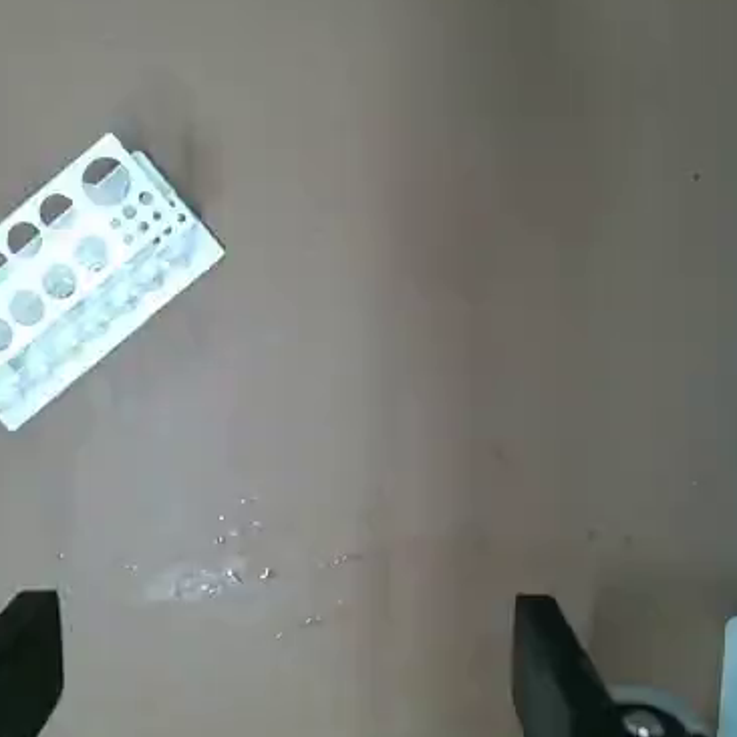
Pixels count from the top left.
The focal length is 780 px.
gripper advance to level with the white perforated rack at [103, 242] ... 35.5 cm
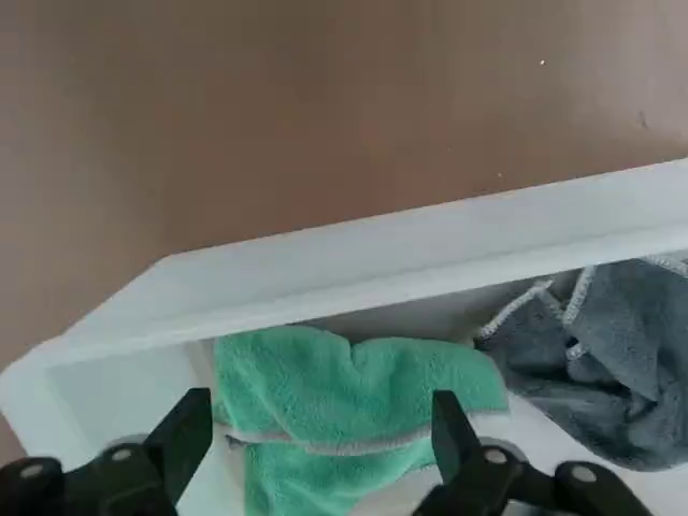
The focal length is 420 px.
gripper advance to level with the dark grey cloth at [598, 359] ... 7.0 cm
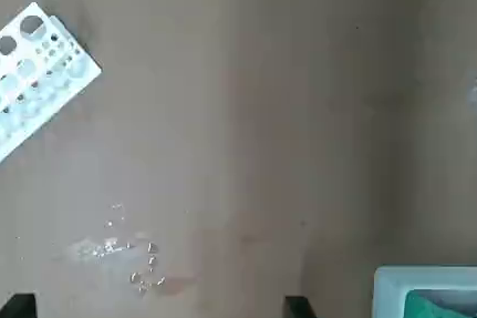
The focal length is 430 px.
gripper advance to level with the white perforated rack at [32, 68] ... 36.8 cm
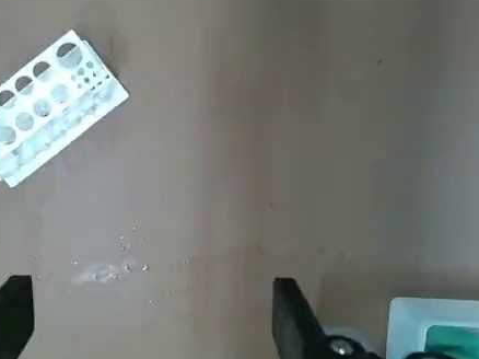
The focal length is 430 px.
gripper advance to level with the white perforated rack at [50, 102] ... 36.8 cm
